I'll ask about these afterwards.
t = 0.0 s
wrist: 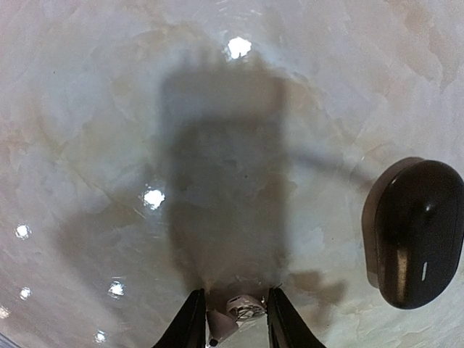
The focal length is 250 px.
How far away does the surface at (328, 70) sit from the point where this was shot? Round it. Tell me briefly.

0.07 metres.

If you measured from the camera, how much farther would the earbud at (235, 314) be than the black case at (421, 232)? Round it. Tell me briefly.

Estimated 0.03 metres.

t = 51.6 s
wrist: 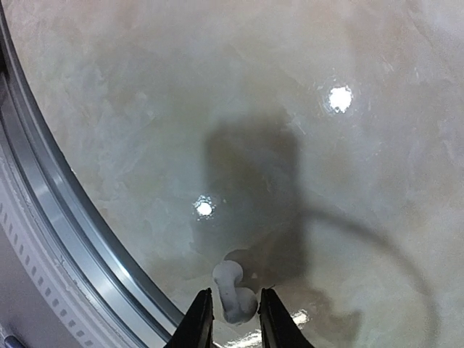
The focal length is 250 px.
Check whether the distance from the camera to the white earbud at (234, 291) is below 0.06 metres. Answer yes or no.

No

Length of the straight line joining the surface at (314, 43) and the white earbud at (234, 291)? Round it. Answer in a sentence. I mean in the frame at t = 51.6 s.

That's roughly 0.10 metres.

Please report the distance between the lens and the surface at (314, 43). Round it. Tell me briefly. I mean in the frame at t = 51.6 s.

Maybe 0.08 metres.

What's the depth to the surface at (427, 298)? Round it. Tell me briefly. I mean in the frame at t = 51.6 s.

0.08 metres from the camera.

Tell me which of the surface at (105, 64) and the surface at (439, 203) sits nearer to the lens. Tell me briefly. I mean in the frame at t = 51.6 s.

Closer: the surface at (439, 203)

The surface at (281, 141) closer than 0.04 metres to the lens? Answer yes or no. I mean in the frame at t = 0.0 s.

No

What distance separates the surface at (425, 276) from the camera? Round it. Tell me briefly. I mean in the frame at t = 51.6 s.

Somewhere near 0.08 metres.

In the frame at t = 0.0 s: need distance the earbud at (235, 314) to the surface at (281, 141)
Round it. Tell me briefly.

About 0.07 metres.

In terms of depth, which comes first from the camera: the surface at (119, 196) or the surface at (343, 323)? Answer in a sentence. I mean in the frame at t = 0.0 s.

Pretty sure it's the surface at (119, 196).

